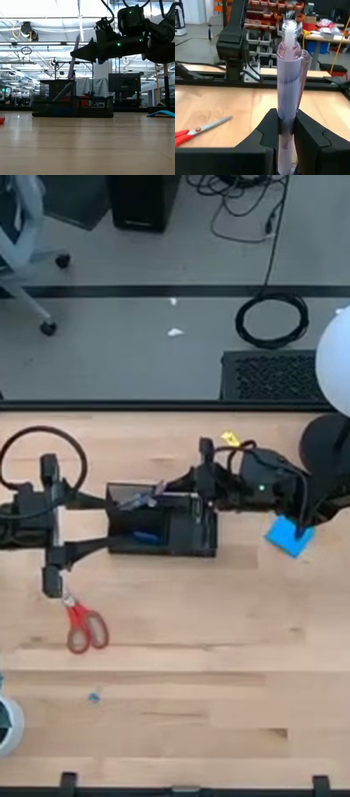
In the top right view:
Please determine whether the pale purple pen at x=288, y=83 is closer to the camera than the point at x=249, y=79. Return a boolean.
True
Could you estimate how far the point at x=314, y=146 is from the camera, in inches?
Roughly 2.4 inches
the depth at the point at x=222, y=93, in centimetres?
Roughly 46.8 centimetres
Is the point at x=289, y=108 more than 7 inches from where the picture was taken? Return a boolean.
False
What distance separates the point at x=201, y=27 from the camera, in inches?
Roughly 204.1 inches
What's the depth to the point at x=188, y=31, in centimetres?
Roughly 484.3 centimetres
